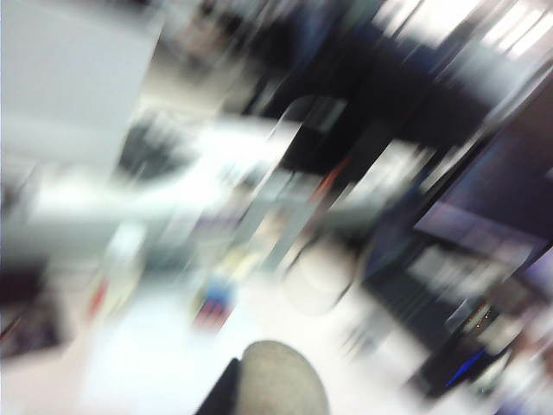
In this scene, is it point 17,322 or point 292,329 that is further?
point 292,329

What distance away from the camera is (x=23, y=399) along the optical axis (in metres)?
0.55

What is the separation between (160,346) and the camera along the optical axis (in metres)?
0.72

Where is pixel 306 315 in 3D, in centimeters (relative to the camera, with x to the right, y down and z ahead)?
(5.6, 26.8, 98.6)

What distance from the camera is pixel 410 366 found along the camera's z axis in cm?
101.5

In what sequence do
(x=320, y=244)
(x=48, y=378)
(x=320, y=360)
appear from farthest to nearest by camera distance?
(x=320, y=244)
(x=320, y=360)
(x=48, y=378)

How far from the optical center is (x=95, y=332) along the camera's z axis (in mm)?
683

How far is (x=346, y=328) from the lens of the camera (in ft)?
3.33

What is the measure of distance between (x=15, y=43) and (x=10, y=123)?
12.3 cm

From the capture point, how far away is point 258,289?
98.1 cm

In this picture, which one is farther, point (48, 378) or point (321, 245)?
point (321, 245)

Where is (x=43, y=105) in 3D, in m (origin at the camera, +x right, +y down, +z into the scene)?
(-0.364, -0.157, 0.597)

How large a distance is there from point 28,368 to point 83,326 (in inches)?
4.08

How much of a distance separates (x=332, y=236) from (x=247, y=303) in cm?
44.6

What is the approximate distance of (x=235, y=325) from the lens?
2.783 ft

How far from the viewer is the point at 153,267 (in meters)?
0.79

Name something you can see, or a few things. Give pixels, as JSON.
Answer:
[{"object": "beige canvas bag", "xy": [285, 380]}]

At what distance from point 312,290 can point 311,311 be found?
0.286 ft
